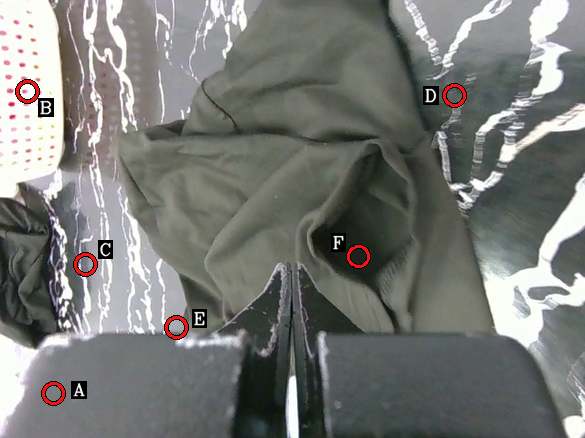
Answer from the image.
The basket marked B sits 13.0 inches from the camera.
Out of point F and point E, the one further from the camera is point E.
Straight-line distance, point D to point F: 3.7 inches.
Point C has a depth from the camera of 16.7 inches.
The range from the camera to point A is 1.2 inches.
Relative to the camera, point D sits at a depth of 6.7 inches.
